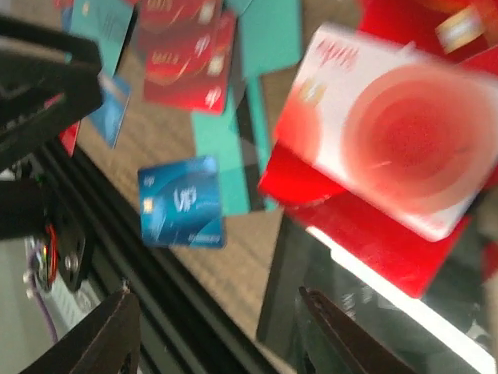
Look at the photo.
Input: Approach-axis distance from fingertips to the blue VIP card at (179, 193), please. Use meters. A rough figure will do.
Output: Around 0.15 metres
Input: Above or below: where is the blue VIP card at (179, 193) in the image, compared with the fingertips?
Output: Above
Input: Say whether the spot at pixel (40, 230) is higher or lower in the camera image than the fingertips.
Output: Higher
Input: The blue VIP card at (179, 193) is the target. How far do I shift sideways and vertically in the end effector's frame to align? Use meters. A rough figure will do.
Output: 0.02 metres left; 0.05 metres down
